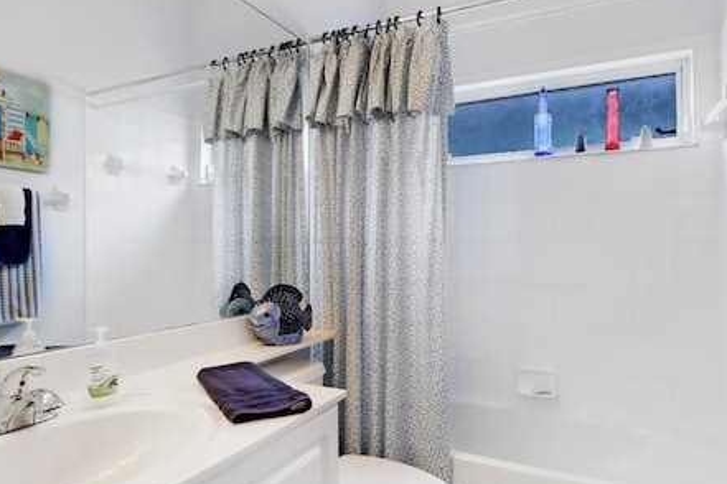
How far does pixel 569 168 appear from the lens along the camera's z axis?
222 centimetres

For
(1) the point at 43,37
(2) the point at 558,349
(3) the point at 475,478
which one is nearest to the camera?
(1) the point at 43,37

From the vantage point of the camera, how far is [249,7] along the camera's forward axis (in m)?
1.85

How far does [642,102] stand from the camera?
226cm

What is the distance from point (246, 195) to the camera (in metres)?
1.81

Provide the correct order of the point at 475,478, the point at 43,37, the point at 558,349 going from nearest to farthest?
1. the point at 43,37
2. the point at 475,478
3. the point at 558,349

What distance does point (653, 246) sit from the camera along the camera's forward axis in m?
2.07

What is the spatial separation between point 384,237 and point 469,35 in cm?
121

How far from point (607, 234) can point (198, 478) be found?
2016 mm

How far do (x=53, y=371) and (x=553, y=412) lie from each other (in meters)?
2.05

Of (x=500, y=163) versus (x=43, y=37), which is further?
(x=500, y=163)

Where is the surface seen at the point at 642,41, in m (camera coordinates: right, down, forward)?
(1.19, -0.85, 2.13)

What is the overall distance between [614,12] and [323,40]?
4.16 feet

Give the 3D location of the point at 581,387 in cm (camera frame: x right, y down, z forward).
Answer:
(101, 68, 217)

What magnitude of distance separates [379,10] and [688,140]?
1526 mm

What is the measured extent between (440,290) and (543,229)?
2.53 ft

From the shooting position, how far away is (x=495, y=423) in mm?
2262

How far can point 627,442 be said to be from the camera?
2030 mm

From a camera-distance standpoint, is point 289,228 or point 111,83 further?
point 289,228

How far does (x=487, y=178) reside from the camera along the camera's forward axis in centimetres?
236

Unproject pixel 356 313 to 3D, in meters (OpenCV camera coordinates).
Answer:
(-0.03, 0.29, 1.82)

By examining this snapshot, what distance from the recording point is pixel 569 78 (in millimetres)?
2357

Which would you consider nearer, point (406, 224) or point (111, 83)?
point (111, 83)
